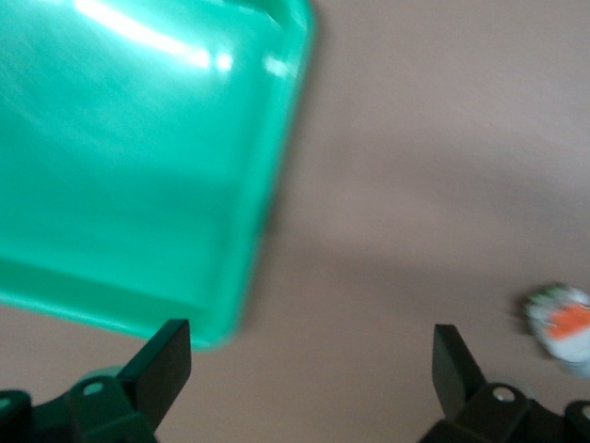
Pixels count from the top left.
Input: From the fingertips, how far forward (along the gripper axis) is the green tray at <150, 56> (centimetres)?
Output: 11.4 centimetres.
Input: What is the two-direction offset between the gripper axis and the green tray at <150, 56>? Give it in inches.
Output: Left by 4.4 inches / up by 5.5 inches.
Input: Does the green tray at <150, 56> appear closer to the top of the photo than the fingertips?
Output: Yes.
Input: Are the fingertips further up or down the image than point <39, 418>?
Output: Up.
